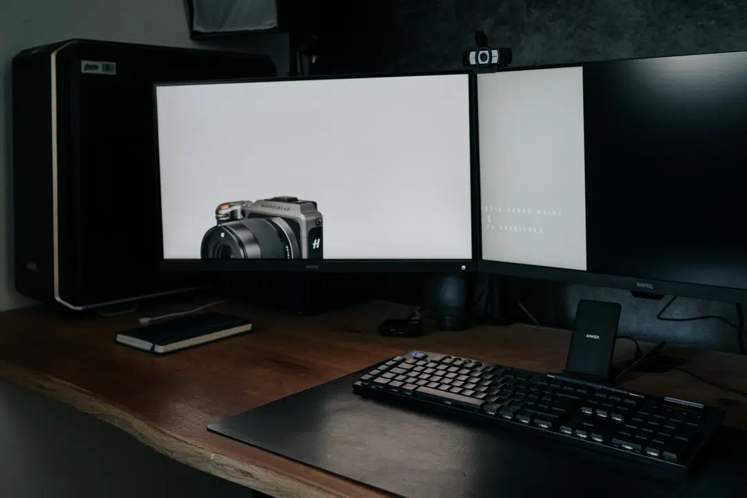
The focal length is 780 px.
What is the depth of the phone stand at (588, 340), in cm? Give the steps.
Opposite edges: (600, 300), (587, 379)
Actual size ≈ 11.0 cm
Size in pixels = √((600 − 587)² + (379 − 300)²) = 80 px
Distance = focal length × actual size / size in pixels = 780 × 11.0 / 80 = 107.2 cm
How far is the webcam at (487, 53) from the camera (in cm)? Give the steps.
Opposite edges: (462, 54), (512, 54)
Actual size ≈ 7.9 cm
Size in pixels = 512 − 462 = 50 px
Distance = focal length × actual size / size in pixels = 780 × 7.9 / 50 = 123.2 cm
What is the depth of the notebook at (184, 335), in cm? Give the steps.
Opposite edges: (128, 346), (242, 317)
Actual size ≈ 19.7 cm
Size in pixels = √((242 − 128)² + (346 − 317)²) = 118 px
Distance = focal length × actual size / size in pixels = 780 × 19.7 / 118 = 130.2 cm
